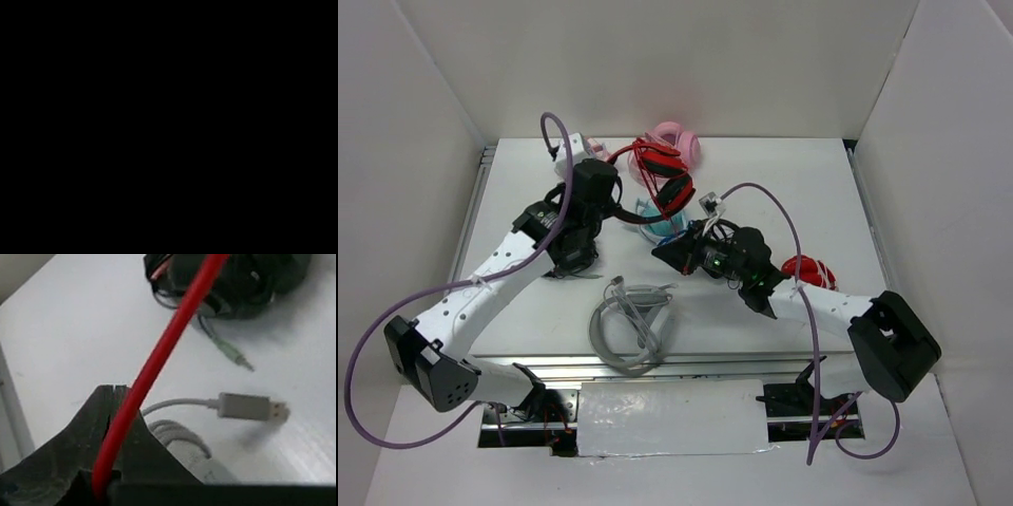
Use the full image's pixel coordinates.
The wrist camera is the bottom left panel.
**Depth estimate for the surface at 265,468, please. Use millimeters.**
344 millimeters

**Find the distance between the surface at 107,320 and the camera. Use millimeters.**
518 millimeters

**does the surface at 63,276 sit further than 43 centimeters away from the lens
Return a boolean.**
true

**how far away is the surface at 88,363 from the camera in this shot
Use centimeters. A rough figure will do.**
50 centimeters

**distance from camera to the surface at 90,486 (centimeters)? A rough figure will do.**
8 centimeters

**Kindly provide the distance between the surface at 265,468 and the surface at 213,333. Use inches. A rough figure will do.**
5 inches

